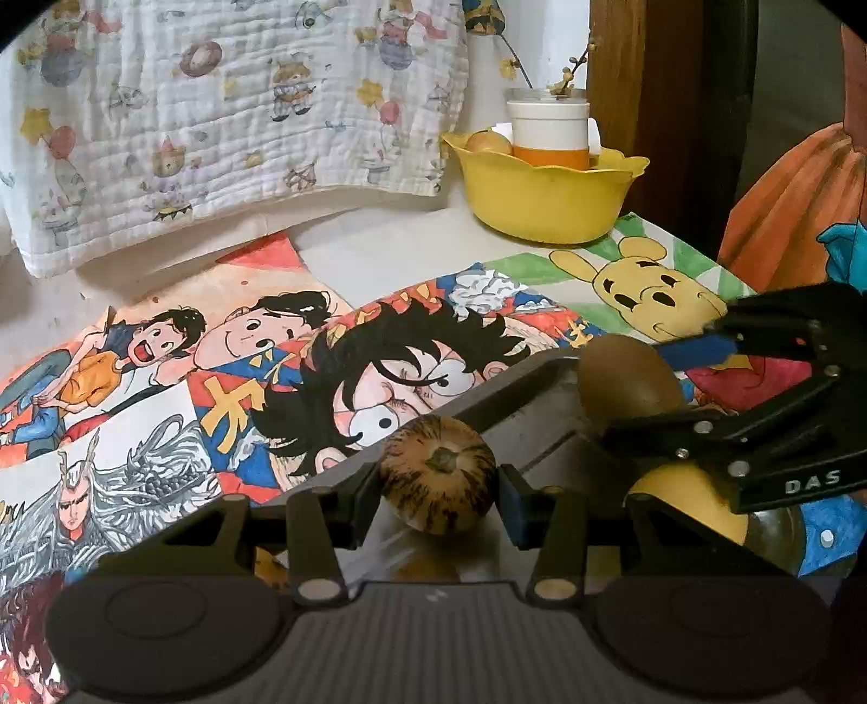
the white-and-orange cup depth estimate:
32 cm
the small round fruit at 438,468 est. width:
4 cm
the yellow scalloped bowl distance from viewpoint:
34 cm
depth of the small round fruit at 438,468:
15 cm
